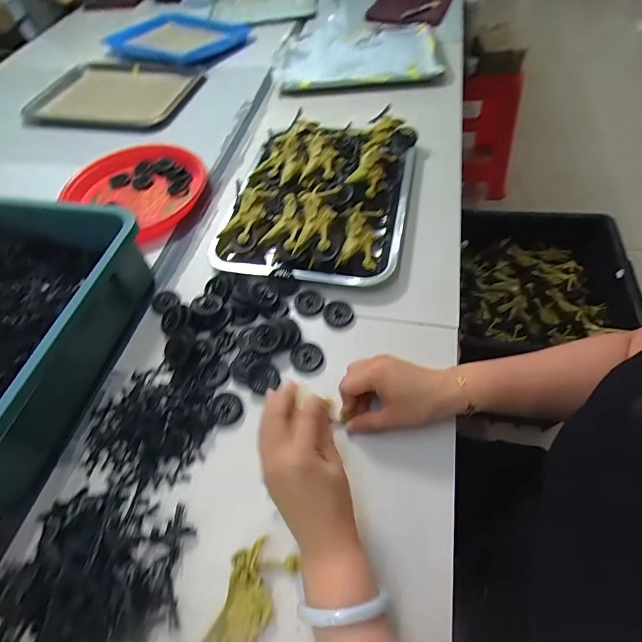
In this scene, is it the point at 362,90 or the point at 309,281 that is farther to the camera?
the point at 362,90

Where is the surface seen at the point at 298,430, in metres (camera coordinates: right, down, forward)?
(-0.017, 0.084, 0.300)

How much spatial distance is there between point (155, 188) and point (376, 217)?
1.283 ft

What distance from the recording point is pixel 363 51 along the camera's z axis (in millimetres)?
835

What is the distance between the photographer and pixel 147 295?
530 millimetres

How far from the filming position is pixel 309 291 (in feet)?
1.653

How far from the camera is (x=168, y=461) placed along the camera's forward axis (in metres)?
0.391

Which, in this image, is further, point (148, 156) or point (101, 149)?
point (101, 149)

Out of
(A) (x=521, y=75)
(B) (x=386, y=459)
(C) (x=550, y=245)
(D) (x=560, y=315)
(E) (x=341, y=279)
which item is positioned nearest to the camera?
(B) (x=386, y=459)

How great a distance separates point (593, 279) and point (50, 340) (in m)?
1.186

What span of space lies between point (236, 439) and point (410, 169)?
48.2 cm

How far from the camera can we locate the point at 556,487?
276 millimetres

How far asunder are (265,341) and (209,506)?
0.578 feet

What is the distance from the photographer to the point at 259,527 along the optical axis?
351 mm

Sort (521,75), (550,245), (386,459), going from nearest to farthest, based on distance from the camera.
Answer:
(386,459) → (550,245) → (521,75)

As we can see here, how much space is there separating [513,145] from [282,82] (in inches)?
54.78

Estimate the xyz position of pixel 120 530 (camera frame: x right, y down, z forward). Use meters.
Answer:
(-0.183, 0.191, 0.355)

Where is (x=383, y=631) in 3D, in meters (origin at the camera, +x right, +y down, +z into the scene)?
(0.040, 0.199, 0.250)

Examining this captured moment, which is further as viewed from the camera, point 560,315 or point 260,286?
point 560,315

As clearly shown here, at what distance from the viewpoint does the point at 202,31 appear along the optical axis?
1.014 metres

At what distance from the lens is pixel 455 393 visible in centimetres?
36.6

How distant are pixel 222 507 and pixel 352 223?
14.42 inches

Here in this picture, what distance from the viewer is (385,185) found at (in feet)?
1.891
